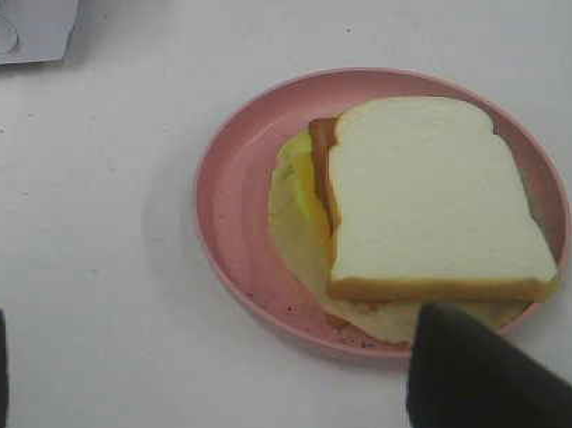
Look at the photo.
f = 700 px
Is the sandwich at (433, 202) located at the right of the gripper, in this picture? Yes
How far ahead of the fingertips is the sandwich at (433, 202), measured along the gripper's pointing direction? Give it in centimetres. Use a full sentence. Measured along the approach axis, the fingertips are short of the sandwich at (433, 202) by 24.0 cm.
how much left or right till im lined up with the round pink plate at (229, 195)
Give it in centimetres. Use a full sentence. The horizontal offset in the image from the tool tip to the round pink plate at (229, 195) is 2.0 cm to the right.
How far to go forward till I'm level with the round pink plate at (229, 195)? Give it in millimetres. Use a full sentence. Depth-wise, along the approach, the round pink plate at (229, 195) lies in front of the fingers by 304 mm.
